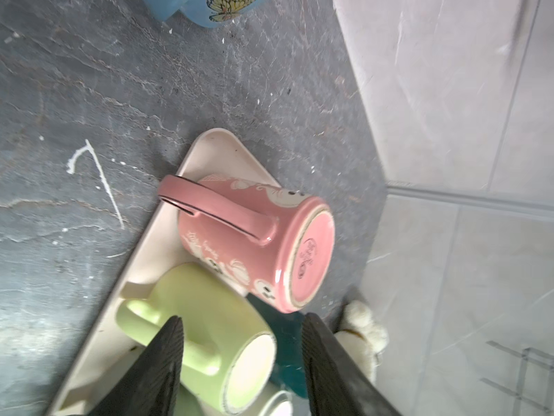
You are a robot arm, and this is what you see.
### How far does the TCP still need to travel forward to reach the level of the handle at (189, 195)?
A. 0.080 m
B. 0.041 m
A

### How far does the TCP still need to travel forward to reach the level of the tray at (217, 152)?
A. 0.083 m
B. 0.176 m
B

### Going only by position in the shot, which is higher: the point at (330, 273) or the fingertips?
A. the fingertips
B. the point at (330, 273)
B

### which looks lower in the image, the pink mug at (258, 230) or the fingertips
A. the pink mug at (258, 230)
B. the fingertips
B

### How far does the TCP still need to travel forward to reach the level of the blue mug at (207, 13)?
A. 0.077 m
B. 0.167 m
B

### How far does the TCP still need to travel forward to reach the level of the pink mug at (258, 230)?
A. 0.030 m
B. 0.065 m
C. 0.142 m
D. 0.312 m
B

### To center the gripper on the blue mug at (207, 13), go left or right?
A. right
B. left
B

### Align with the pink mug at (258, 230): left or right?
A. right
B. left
A

